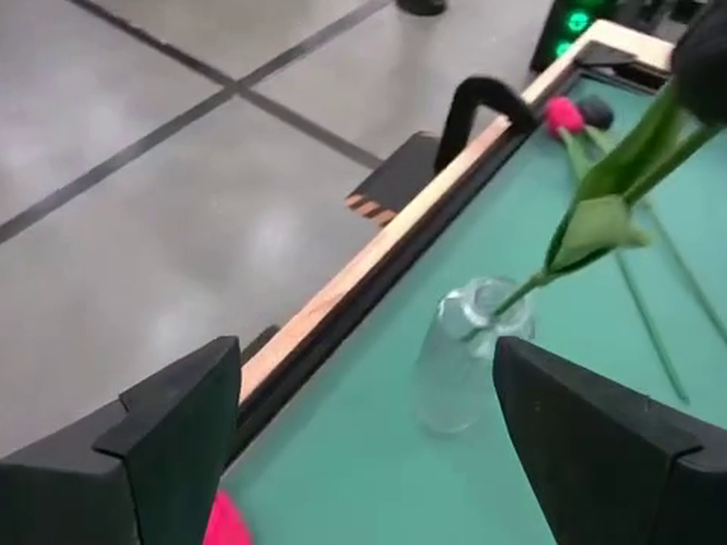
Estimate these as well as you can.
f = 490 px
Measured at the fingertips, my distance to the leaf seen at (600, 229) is 8.9cm.
